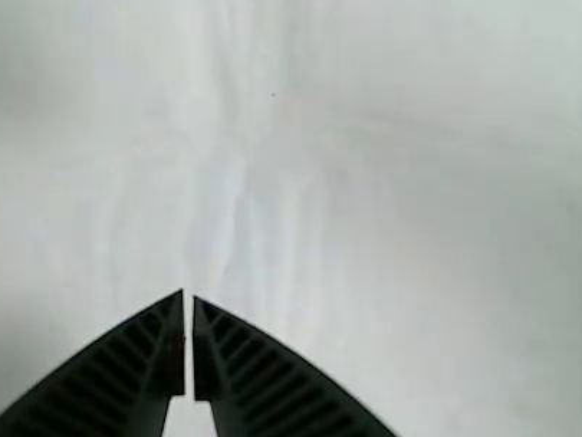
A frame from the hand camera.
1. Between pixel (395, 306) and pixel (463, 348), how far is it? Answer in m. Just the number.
0.026
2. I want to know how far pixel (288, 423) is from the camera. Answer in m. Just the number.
0.096
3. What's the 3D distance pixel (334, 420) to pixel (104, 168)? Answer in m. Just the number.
0.125
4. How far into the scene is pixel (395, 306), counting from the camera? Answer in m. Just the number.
0.208
